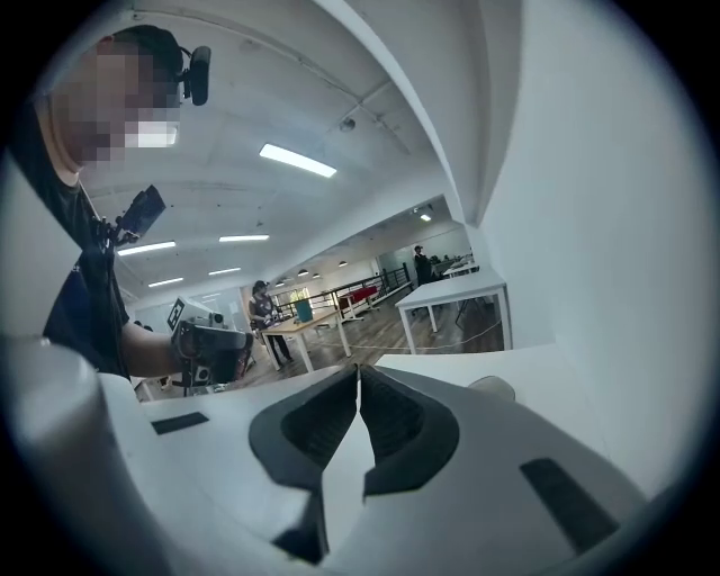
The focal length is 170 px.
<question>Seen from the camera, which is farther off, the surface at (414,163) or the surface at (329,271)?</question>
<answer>surface at (329,271)</answer>
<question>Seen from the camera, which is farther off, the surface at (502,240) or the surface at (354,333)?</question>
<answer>surface at (354,333)</answer>
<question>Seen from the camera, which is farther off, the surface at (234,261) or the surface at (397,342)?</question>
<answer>surface at (234,261)</answer>
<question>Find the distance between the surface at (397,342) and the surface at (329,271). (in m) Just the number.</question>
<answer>3.84</answer>
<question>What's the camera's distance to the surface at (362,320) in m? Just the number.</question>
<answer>4.74</answer>
